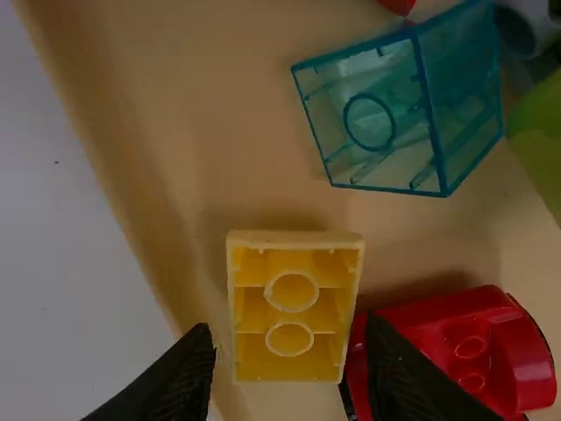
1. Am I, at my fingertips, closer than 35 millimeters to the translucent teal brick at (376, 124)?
nope
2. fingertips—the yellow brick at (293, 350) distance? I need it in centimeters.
Estimated at 0.4 centimeters.
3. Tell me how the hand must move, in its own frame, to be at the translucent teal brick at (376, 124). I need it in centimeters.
It's 1.9 centimeters right, 5.7 centimeters up and 0.5 centimeters forward in the gripper's frame.
